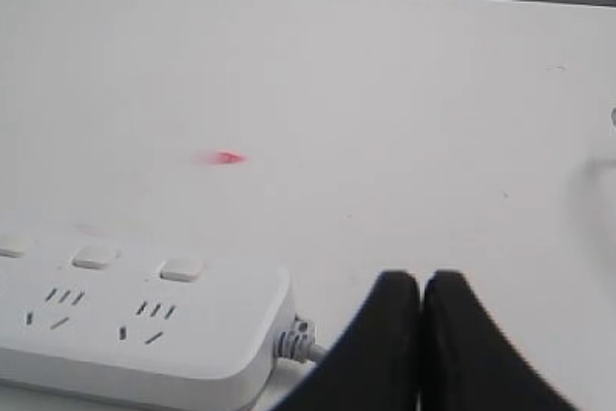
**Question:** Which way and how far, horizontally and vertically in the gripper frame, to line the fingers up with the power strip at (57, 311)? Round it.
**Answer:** 15 cm to the left / 10 cm down.

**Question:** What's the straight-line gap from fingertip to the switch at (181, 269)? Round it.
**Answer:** About 25 cm.

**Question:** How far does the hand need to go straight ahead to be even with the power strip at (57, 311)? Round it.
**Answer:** About 18 cm.

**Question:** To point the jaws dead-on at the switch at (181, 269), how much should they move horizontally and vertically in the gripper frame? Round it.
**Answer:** 10 cm to the left / 10 cm down.

